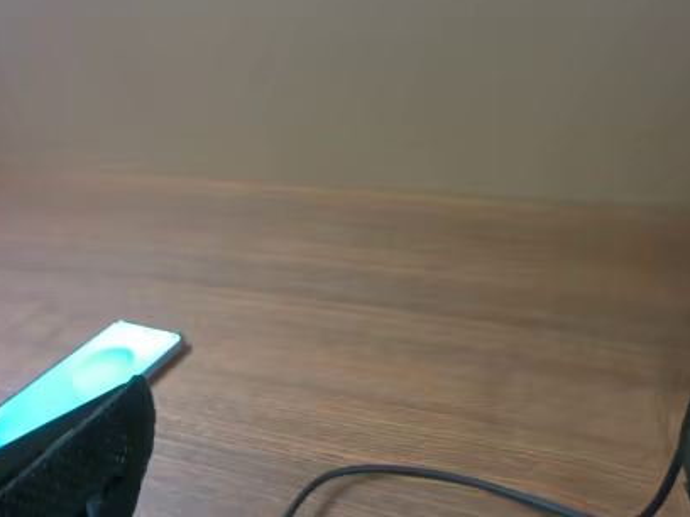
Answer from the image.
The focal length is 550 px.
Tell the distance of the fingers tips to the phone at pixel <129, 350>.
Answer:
approx. 356 mm
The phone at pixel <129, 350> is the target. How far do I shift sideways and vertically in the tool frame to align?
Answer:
204 mm left; 175 mm down
